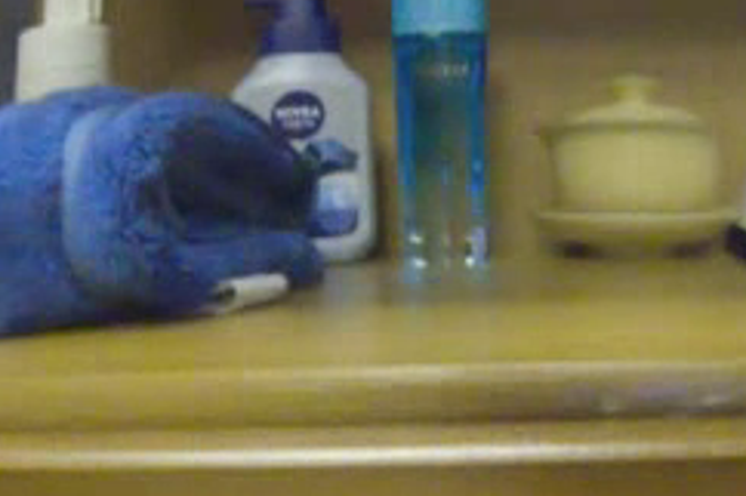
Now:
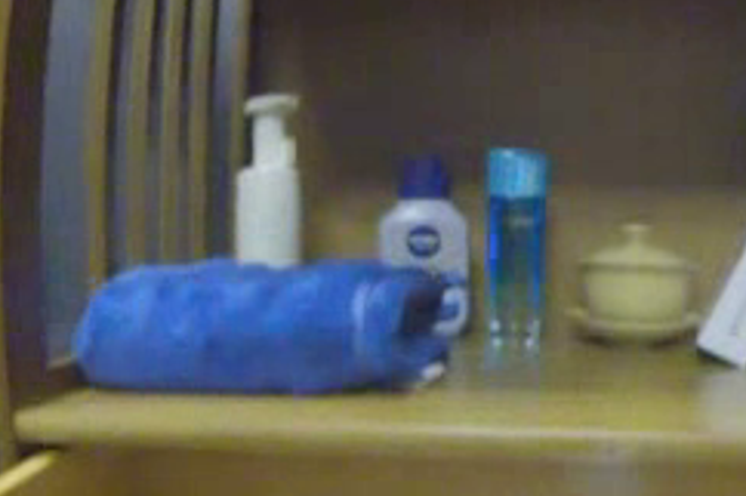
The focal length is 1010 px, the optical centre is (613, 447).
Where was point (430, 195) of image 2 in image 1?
[309, 47]
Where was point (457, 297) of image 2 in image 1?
[351, 194]
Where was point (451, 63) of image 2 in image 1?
out of view
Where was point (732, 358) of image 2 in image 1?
out of view
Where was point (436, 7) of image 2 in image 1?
out of view
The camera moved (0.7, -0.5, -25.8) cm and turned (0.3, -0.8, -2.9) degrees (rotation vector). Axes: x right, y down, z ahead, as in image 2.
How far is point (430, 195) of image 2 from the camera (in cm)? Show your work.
In image 1: (309, 47)
Lens distortion: too large to triangulate
Depth ~ 64.8 cm
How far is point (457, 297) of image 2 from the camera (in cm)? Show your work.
In image 1: (351, 194)
Lens distortion: too large to triangulate
Depth ~ 67.3 cm
